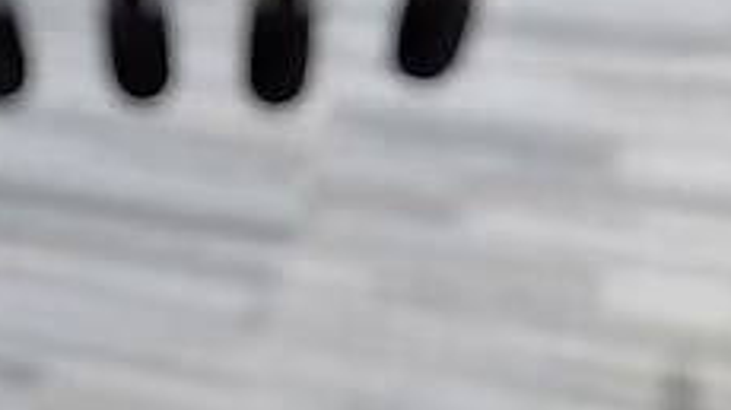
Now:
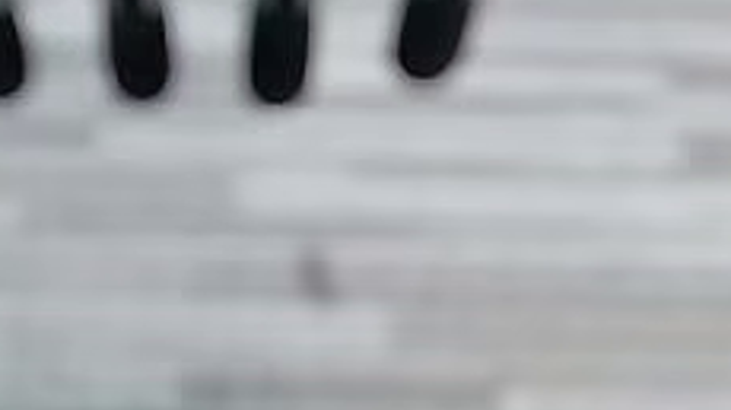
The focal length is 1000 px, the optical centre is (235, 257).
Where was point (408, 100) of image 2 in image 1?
out of view
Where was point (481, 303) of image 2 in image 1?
out of view
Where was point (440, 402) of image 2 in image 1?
out of view
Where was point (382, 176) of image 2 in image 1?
out of view
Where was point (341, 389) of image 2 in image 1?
out of view
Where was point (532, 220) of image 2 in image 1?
out of view
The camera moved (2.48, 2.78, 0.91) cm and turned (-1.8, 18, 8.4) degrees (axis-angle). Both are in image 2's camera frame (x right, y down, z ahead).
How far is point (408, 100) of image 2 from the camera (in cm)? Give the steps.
Same point in image 1: out of view, so can't triangulate
Depth ~ 77.3 cm
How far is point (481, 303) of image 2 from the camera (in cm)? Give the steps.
Same point in image 1: out of view, so can't triangulate
Depth ~ 70.2 cm
